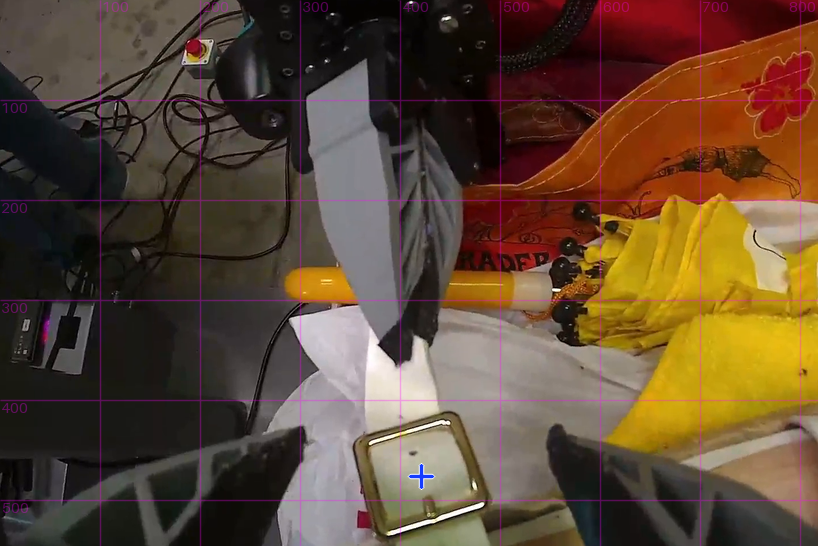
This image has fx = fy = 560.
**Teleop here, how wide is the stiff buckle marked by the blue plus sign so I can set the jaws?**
28 mm

